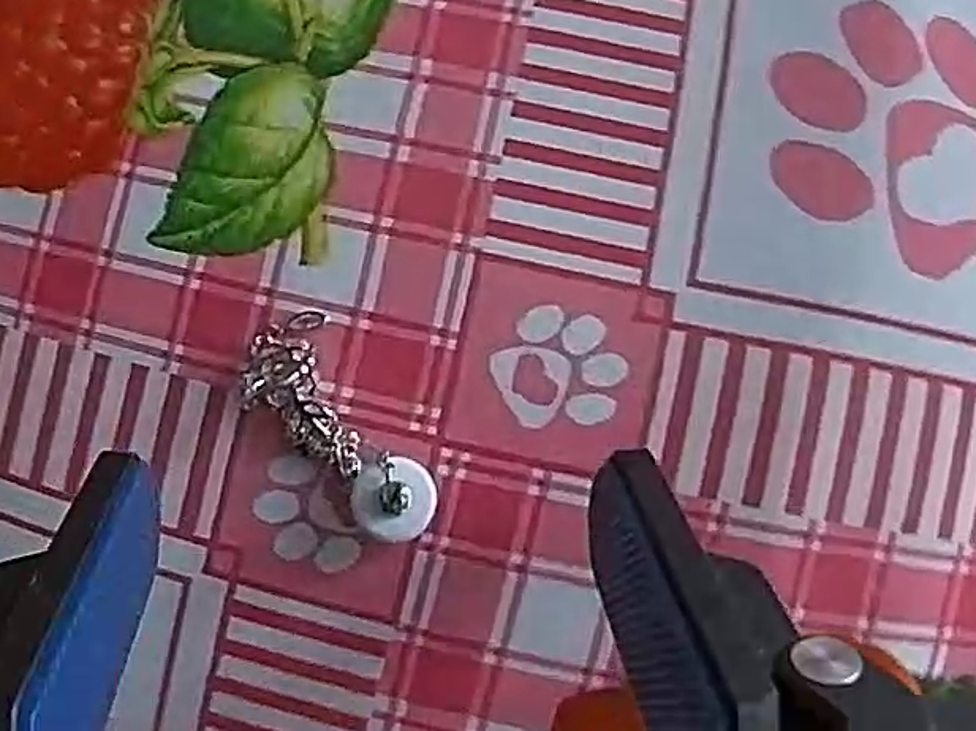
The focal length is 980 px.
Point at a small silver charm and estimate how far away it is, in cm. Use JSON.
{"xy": [391, 496], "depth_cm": 13.2}
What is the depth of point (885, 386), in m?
0.131
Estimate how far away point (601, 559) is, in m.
0.111
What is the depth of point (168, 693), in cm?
13.8
